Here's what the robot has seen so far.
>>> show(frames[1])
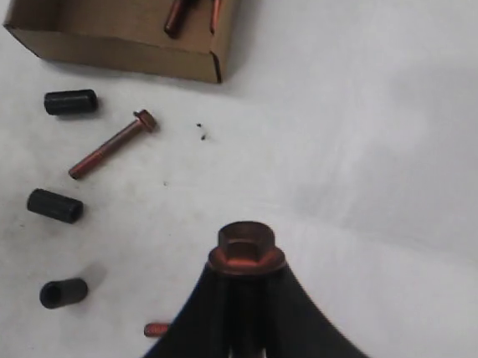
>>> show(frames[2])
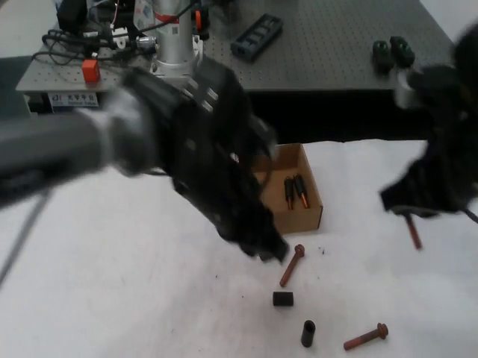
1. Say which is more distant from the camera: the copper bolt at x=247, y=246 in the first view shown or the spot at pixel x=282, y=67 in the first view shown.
the spot at pixel x=282, y=67 in the first view shown
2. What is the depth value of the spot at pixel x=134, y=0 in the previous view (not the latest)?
about 12.8 inches
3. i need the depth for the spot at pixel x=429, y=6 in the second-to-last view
about 12.4 inches
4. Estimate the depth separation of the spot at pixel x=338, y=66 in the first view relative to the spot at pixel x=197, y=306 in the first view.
about 8.7 inches
